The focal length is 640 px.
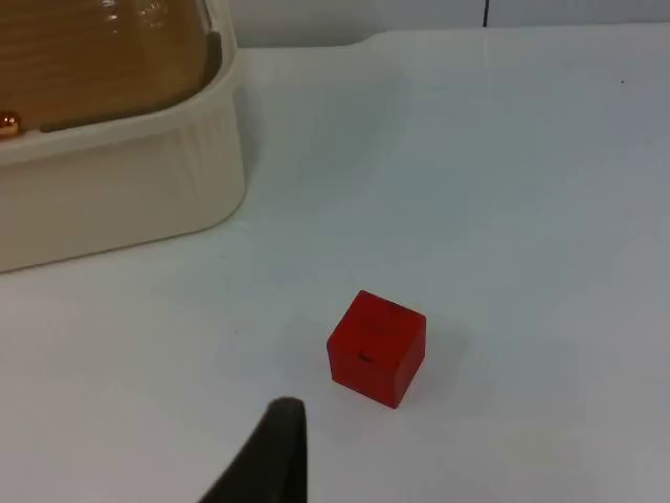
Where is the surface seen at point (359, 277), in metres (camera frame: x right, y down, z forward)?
(0.020, 0.006, 0.497)

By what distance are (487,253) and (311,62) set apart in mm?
329

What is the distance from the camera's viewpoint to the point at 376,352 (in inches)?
15.59

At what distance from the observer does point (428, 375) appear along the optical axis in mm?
435

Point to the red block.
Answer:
[378,348]

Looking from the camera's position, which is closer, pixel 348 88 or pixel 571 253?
pixel 571 253

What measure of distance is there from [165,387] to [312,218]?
0.19m

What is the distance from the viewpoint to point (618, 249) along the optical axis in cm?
49.5

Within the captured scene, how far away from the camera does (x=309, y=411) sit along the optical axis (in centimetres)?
42.4

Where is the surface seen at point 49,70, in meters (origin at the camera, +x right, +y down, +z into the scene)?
(-0.183, -0.128, 0.415)

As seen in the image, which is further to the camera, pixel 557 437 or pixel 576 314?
pixel 576 314

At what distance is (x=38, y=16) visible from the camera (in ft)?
1.32

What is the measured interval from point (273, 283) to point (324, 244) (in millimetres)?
55

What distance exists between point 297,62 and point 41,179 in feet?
1.14

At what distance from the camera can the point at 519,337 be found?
0.45 meters

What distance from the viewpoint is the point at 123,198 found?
0.49 metres

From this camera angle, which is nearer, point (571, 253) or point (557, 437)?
point (557, 437)

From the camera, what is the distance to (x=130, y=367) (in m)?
0.46
